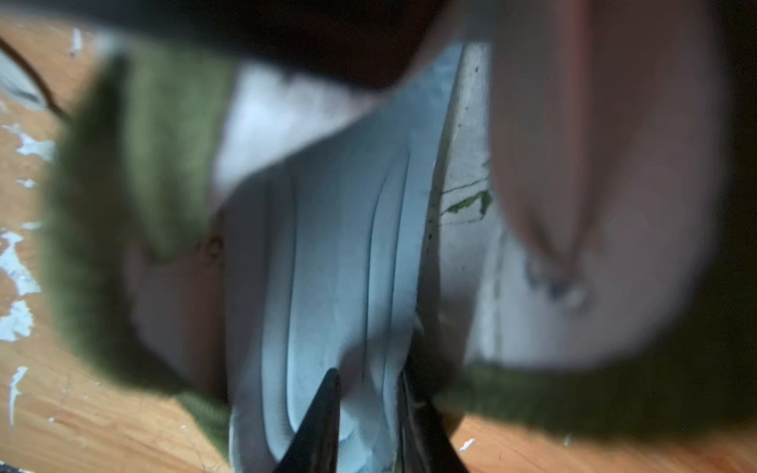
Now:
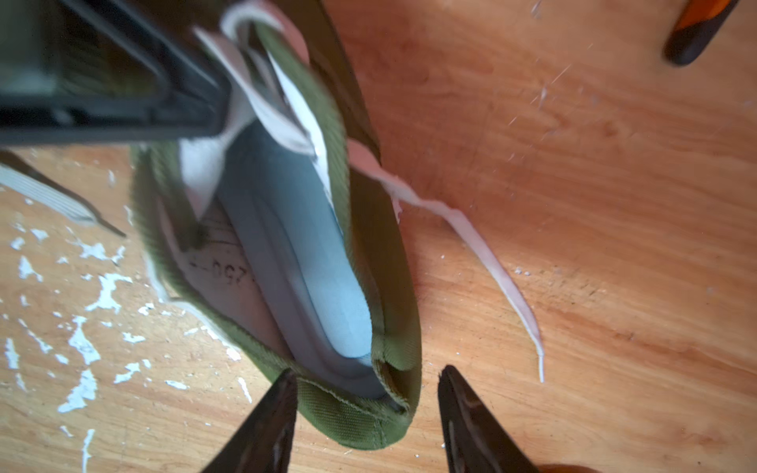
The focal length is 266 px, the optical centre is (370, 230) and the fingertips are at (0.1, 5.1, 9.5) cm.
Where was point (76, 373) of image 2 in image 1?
[5, 302]
